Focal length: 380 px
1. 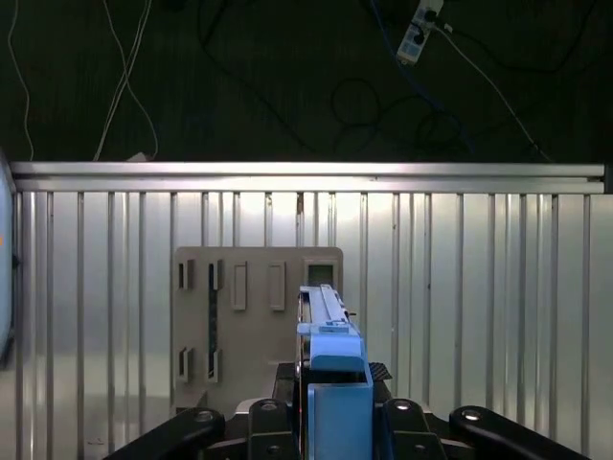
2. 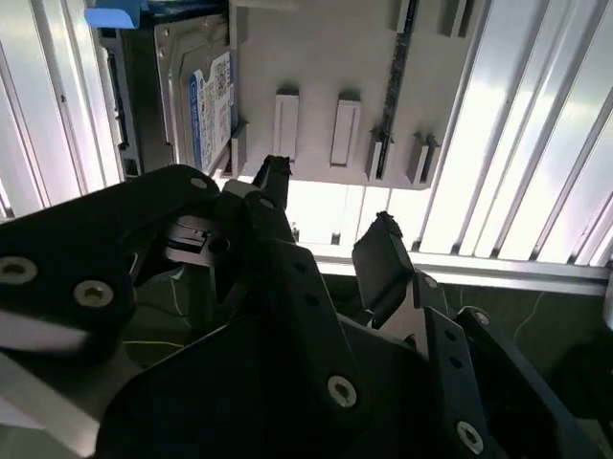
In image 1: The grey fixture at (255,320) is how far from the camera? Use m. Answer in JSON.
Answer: {"value_m": 0.466}
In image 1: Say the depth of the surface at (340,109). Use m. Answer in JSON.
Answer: {"value_m": 1.306}
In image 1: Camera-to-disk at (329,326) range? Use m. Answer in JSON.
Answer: {"value_m": 0.142}
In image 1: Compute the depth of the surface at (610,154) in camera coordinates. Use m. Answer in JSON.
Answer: {"value_m": 1.306}
